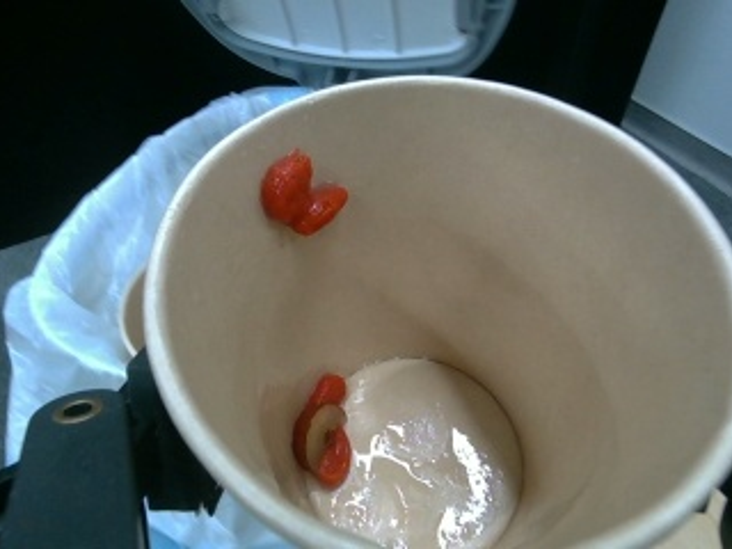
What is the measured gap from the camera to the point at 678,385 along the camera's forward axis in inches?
2.90

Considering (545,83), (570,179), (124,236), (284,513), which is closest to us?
(284,513)

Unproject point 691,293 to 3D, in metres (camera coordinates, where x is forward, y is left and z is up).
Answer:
(0.075, -0.050, -0.003)

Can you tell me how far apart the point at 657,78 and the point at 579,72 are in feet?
1.276

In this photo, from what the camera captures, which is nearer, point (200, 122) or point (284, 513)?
point (284, 513)

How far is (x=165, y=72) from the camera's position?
103.2cm

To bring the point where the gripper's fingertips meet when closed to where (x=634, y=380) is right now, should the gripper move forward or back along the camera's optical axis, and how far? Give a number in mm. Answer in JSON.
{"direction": "back", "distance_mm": 27}

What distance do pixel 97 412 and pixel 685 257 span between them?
0.089 metres

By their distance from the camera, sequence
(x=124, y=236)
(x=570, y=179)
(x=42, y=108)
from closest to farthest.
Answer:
(x=570, y=179) → (x=124, y=236) → (x=42, y=108)

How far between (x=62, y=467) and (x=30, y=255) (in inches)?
73.34

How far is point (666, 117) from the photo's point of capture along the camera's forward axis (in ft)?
5.180

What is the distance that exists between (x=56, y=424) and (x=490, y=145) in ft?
0.282

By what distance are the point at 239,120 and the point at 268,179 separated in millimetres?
246

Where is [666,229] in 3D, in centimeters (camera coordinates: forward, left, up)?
(8.0, -4.9, 0.7)

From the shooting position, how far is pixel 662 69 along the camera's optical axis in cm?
152.6

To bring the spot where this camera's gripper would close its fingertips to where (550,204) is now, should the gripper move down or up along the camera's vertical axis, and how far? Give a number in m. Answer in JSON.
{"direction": "up", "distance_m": 0.020}

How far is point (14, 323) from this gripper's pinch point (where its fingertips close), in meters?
0.187

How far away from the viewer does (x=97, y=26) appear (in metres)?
0.928

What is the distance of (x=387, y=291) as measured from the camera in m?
0.147

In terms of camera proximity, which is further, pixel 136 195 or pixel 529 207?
pixel 136 195

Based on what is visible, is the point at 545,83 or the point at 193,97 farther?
the point at 545,83

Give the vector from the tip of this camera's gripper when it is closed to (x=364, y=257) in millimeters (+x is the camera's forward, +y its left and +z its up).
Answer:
(19, 9, 11)

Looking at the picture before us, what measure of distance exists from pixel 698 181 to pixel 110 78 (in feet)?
5.232

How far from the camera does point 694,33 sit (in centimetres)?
139.2

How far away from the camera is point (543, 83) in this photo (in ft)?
4.919

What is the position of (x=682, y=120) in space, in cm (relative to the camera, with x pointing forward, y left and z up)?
(152.8, -98.1, 47.8)

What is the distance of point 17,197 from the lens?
3.585 ft
